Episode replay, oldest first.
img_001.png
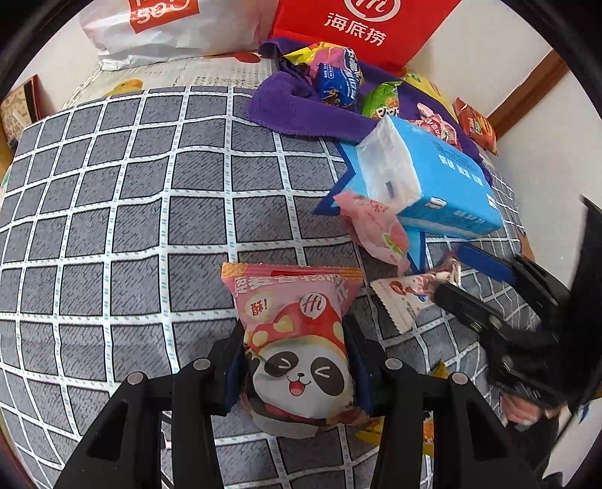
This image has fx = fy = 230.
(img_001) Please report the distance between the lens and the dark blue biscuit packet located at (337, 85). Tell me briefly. Its depth is about 6.3 in.
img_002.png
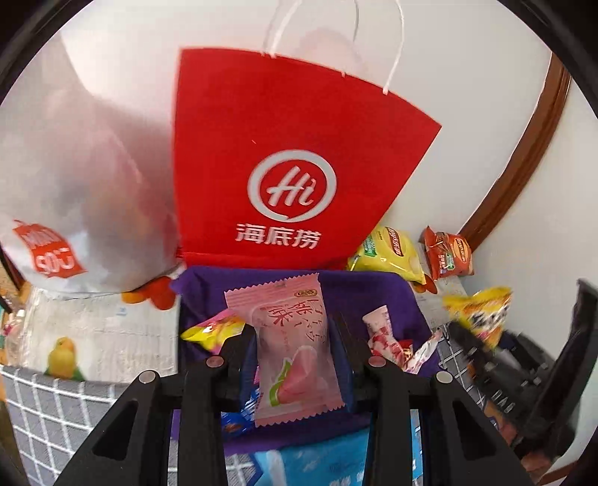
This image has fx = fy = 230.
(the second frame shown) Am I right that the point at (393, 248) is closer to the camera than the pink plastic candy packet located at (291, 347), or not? No
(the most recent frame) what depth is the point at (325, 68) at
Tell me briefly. Estimated at 4.8 in.
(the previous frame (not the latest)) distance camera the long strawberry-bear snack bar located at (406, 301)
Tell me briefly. Estimated at 5.3 in.
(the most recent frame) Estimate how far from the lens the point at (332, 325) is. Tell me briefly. Estimated at 4.1 in.
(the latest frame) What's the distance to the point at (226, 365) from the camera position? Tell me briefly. 3.0 in.
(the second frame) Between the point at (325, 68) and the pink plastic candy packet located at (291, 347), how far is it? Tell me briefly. About 7.1 in.
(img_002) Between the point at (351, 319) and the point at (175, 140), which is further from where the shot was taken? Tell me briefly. I think the point at (351, 319).
